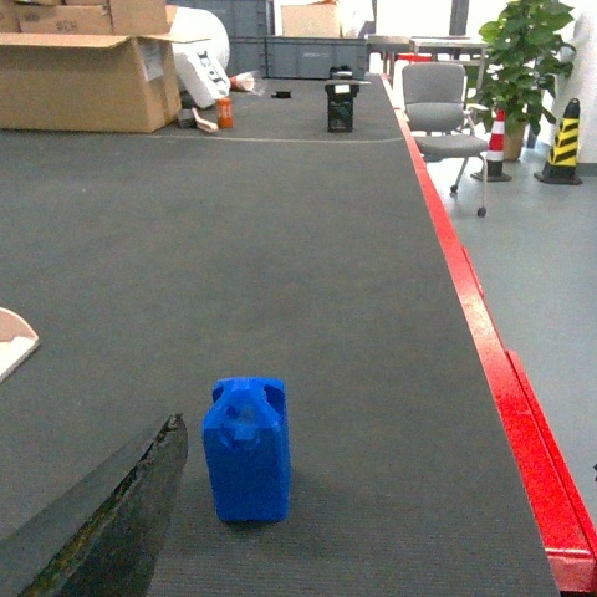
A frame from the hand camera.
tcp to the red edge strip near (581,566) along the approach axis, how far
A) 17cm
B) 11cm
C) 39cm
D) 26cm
B
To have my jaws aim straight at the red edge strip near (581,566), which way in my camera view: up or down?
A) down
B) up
A
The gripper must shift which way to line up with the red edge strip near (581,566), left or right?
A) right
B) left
A
